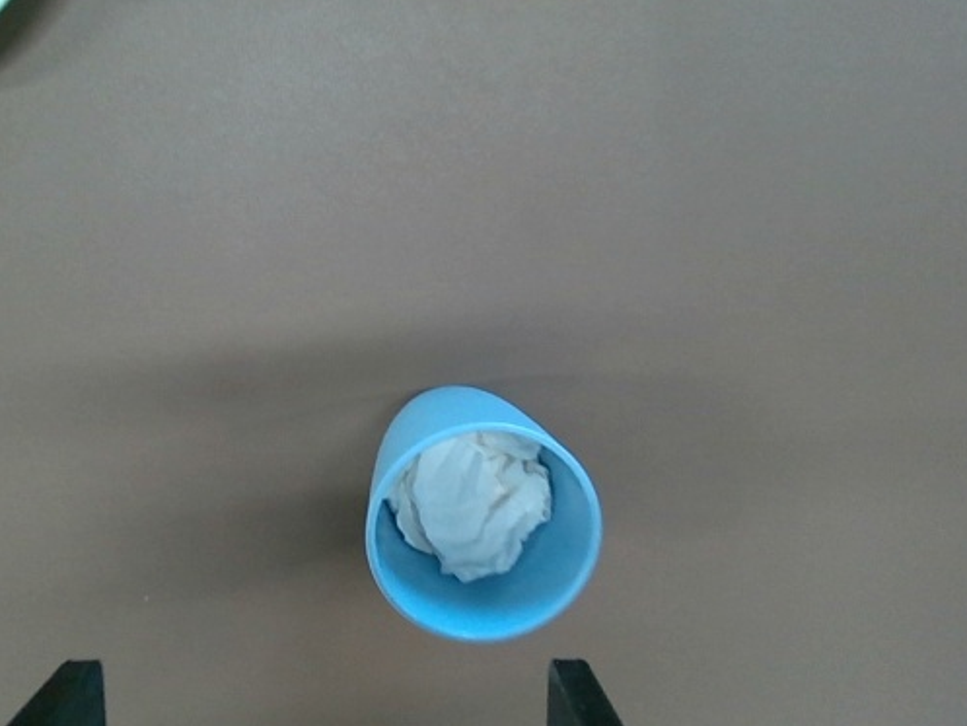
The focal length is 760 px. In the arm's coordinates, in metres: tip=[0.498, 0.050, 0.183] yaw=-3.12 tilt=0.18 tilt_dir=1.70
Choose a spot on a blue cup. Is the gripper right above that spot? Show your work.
Blue cup: at (506, 606)
Where the gripper would land: (344, 417)
Offset right in the image ≈ 0.060 m
Offset up in the image ≈ -0.047 m
Image right, in the arm's axes = (cos(yaw), sin(yaw)) = (cos(-3.12), sin(-3.12)) = (-1.000, -0.022)
Image up, in the arm's axes = (-sin(yaw), cos(yaw)) = (0.022, -1.000)
Move = offset right × image right + offset up × image up = 0.060 × (-1.000, -0.022) + (-0.047) × (0.022, -1.000) = (-0.061, 0.046) m
Goal = tip + move = (0.498, 0.050) + (-0.061, 0.046) = (0.437, 0.096) m
Distance to move = √((-0.061)² + 0.046²) = 0.076 m
Lined up (within 0.02 m)? 0.076 ≥ 0.02, so no
